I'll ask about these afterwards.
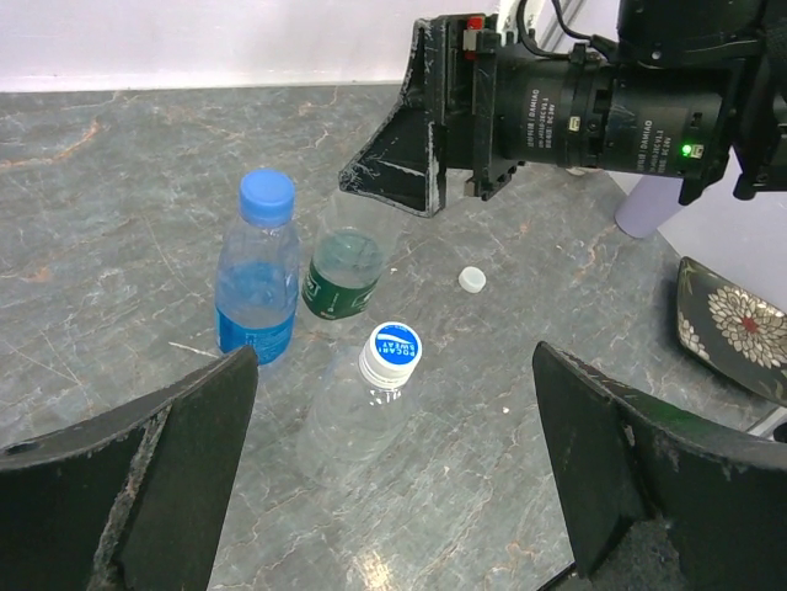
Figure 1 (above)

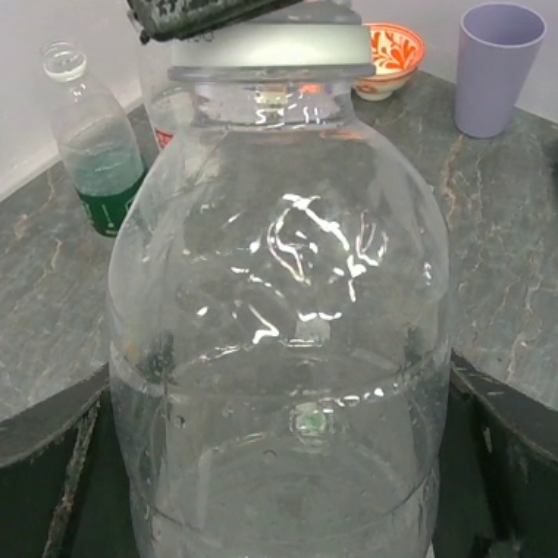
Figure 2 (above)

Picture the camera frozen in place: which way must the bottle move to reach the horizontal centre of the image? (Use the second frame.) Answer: right
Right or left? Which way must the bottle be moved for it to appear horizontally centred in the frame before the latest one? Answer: right
